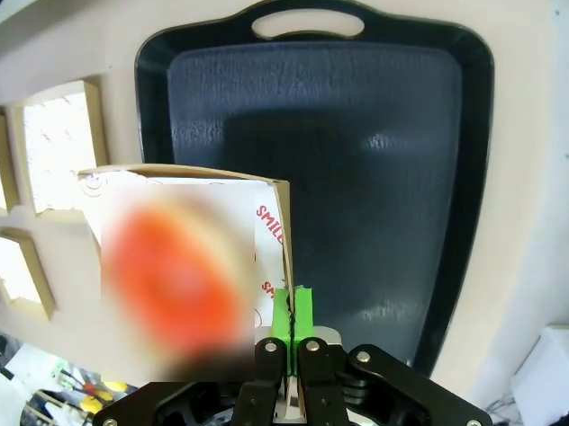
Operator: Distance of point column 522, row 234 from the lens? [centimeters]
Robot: 26.2cm
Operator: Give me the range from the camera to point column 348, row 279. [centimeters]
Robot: 30.4cm
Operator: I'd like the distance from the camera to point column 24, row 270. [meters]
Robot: 0.407m
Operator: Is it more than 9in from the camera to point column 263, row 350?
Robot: No
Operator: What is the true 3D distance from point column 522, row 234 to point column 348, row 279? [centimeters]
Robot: 18.4cm
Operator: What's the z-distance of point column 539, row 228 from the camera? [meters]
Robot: 0.919m
